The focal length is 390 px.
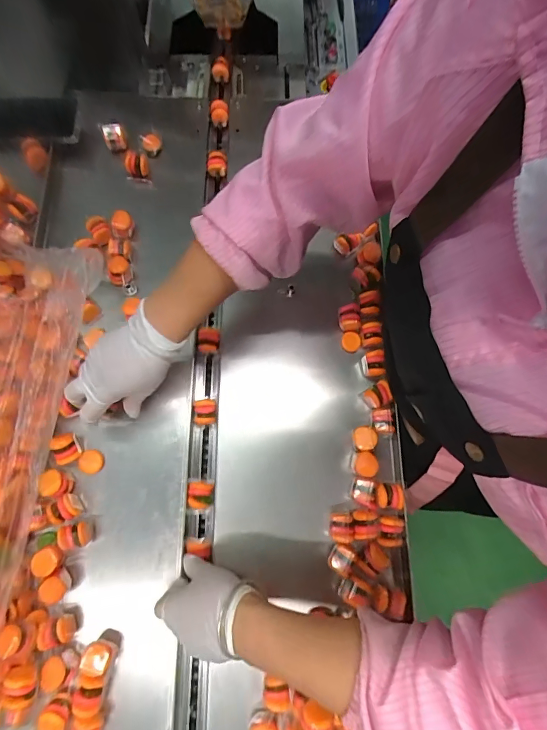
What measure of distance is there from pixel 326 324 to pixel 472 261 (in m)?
0.40

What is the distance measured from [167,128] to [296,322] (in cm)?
44.5

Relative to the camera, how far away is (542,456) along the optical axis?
0.23 m

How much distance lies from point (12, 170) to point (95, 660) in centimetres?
73.2

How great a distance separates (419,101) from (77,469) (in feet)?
1.65

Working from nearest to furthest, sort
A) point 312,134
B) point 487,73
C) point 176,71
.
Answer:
point 487,73 < point 312,134 < point 176,71

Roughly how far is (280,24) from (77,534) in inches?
32.89

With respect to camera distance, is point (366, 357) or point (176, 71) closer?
point (366, 357)

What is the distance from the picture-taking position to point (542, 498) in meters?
0.24

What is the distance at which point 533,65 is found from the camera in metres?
0.19

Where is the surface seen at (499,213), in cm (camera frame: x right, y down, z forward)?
(14.8, -9.9, 25.5)

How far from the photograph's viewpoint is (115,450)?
495mm

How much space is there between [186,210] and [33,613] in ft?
2.92

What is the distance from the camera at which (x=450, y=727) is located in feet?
0.88

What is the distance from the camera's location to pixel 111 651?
0.42m

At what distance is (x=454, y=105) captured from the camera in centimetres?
22.6

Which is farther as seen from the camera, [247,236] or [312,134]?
[247,236]

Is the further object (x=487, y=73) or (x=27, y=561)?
(x=27, y=561)

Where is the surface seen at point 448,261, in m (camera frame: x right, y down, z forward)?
(0.131, -0.078, 0.293)

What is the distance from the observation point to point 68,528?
447 mm

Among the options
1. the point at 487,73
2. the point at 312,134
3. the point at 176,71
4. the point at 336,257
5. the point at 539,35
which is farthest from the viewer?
the point at 176,71

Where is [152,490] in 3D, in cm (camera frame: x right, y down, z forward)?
(-15.1, 15.6, 48.5)

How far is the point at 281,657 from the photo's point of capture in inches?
12.80
